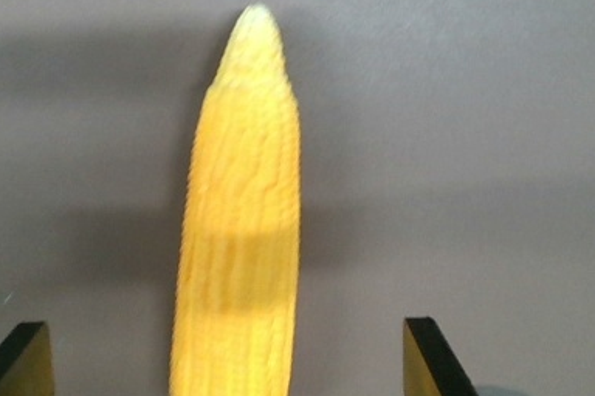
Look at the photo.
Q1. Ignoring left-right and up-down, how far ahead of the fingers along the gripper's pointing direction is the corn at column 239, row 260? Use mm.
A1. 61

